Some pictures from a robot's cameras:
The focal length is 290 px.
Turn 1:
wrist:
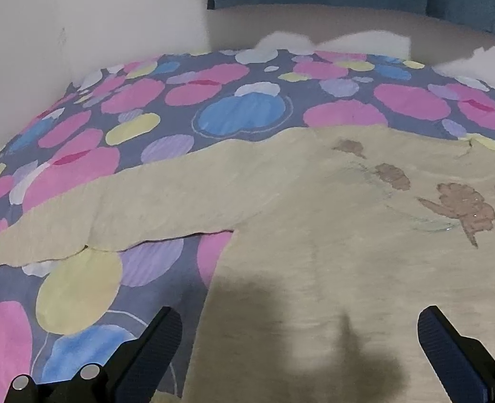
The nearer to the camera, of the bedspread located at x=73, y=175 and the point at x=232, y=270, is the point at x=232, y=270.
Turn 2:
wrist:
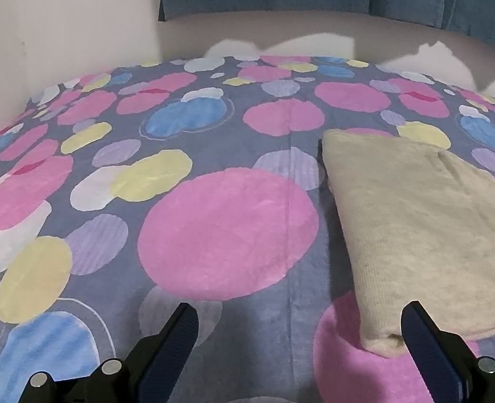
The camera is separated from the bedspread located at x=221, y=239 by 22.2 cm.
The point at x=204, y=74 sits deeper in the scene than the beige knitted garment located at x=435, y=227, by 41.8 cm.
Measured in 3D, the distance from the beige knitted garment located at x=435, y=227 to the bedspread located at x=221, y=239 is 15.7 cm.
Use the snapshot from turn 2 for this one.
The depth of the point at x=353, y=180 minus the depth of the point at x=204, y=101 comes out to -24.0 cm.
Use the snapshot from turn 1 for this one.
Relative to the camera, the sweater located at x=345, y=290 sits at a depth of 19.6 cm.
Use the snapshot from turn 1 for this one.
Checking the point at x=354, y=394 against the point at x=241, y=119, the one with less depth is the point at x=354, y=394.
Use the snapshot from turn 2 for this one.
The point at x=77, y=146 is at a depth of 39.5 cm.
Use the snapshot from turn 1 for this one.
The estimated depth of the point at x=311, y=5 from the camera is 64.2 cm.
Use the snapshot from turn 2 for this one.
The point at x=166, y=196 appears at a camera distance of 27.1 cm.
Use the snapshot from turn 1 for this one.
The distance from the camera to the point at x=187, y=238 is 26.3 cm.
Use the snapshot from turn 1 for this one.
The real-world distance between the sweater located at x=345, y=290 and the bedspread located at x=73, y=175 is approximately 39.5 cm.
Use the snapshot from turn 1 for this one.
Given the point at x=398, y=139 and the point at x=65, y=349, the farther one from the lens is the point at x=398, y=139.
